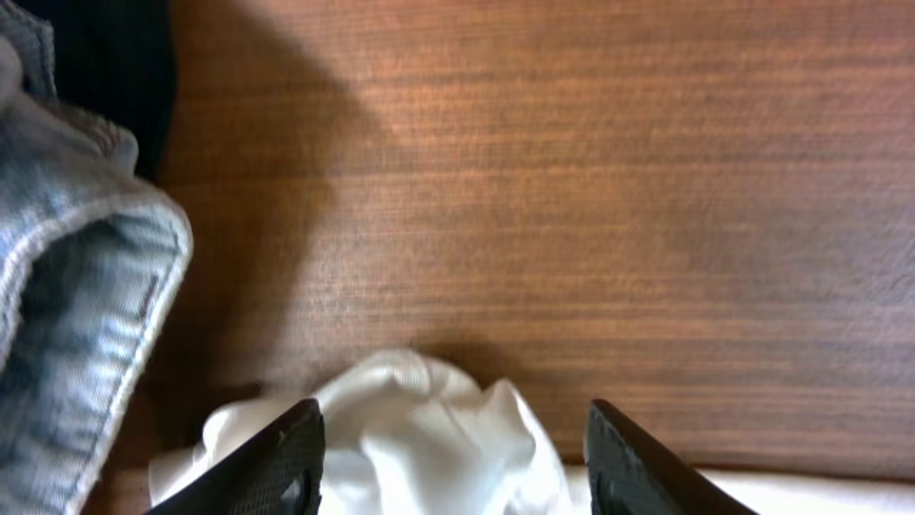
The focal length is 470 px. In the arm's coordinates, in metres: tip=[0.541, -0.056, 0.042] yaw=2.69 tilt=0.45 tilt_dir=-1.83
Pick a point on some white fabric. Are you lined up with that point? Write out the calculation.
White fabric: at (439, 445)
Spot straight below the gripper: (469, 365)
Error right in the image ≈ -0.008 m
Error up in the image ≈ -0.020 m
Image right, in the arm's axes = (cos(yaw), sin(yaw)) = (cos(2.69), sin(2.69)) = (-0.900, 0.436)
Image up, in the arm's axes = (-sin(yaw), cos(yaw)) = (-0.436, -0.900)
Move = error right * image right + error up * image up = -0.008 * (-0.900, 0.436) + (-0.020) * (-0.436, -0.900) = (0.016, 0.015) m
New position = tip + move = (0.541, -0.056) + (0.016, 0.015) = (0.557, -0.041) m
Distance to move = sqrt(0.016^2 + 0.015^2) = 0.022 m
Lined up (within 0.02 m)? 0.022 >= 0.02, so no
